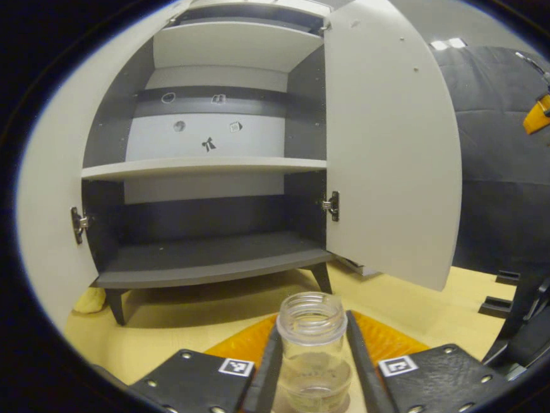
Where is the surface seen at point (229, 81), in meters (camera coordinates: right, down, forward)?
(-0.177, -0.477, 0.552)

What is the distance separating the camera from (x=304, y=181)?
503 millimetres

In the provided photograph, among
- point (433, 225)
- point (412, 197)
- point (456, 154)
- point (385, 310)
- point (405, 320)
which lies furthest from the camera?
point (385, 310)

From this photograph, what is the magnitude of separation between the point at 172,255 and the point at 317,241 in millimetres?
343

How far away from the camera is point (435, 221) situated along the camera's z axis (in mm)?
188

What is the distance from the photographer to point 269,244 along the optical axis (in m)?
0.48

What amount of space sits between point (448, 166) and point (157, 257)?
0.56 m

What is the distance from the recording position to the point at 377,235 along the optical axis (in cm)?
27.7

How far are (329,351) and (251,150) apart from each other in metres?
0.62

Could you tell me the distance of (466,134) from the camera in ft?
1.80

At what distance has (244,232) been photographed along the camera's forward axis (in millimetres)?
615

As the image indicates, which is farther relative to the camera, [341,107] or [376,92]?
[341,107]

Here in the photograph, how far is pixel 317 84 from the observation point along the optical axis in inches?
17.14

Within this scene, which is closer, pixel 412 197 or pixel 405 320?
pixel 412 197

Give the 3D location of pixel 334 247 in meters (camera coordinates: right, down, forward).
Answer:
(0.116, 0.093, 0.379)

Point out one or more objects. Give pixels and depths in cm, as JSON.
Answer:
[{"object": "table", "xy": [172, 324], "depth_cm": 29.5}, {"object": "cabinet", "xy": [203, 166], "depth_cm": 31.6}]

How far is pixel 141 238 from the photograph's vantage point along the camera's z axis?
514 millimetres

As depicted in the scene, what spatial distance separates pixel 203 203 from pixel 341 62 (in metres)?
0.55
